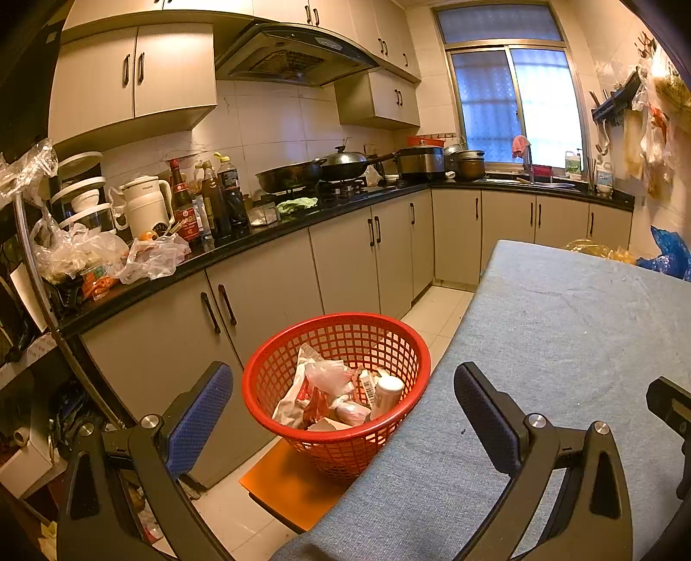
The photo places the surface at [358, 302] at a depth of 1194mm.
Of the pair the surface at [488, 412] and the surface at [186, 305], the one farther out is the surface at [186, 305].
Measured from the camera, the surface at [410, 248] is 1519mm away.
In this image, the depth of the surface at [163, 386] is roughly 556mm.
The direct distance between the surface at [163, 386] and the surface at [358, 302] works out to 865mm.
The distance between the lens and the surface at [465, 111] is 1757mm.
